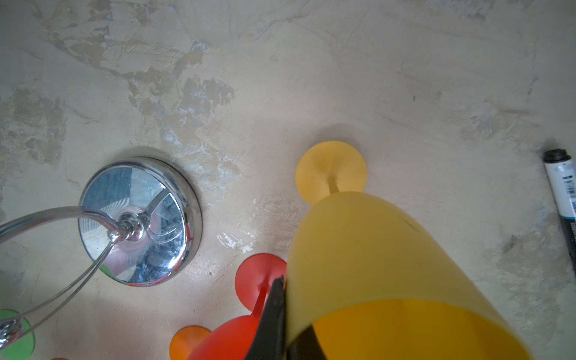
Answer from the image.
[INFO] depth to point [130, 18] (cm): 23
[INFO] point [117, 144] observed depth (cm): 25
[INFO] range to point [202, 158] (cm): 24
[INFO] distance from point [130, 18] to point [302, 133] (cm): 23
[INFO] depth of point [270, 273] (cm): 24
